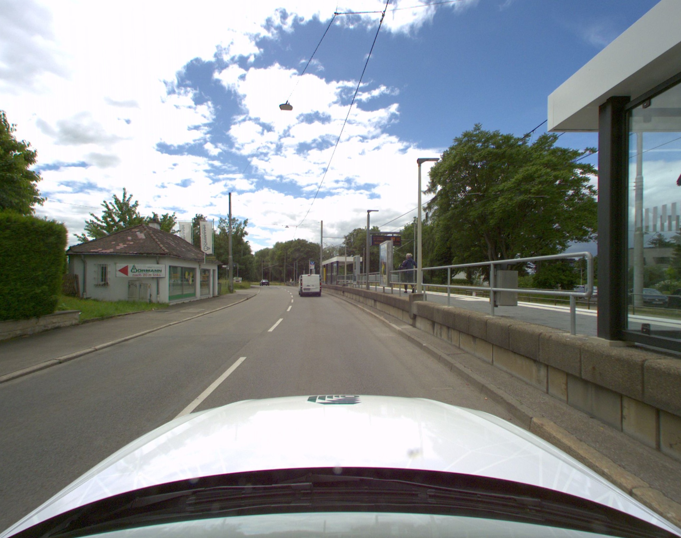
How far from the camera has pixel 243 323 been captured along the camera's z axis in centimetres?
1109

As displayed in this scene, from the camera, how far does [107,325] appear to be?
9786mm

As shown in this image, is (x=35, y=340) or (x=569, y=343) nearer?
(x=569, y=343)

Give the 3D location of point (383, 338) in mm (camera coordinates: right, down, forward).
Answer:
(1097, 1764, 8169)

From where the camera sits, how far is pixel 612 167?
10.4 ft

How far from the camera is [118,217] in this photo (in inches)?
963

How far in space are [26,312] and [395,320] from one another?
10.1 m

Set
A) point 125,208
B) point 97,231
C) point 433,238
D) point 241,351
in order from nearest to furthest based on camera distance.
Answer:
point 241,351 → point 97,231 → point 125,208 → point 433,238

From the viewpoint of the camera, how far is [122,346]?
743 cm

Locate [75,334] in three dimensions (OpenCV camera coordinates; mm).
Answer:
(-7216, 1770, 8321)

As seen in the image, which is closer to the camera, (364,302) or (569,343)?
(569,343)

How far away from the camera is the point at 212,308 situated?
1642cm

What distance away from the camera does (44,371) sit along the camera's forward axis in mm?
5494

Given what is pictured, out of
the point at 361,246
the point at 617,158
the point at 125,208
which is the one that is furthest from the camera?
the point at 361,246

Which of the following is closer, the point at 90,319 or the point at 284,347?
the point at 284,347

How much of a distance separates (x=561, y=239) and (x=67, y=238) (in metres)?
27.0

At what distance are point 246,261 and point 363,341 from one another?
164 feet

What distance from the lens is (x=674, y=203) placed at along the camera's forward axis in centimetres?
259

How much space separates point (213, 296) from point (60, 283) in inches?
614

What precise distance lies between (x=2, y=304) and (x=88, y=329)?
234 cm

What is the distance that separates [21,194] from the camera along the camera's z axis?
9615mm

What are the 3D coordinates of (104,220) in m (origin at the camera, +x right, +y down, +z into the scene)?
(-18.23, -3.72, 23.82)

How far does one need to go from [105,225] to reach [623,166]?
2729cm
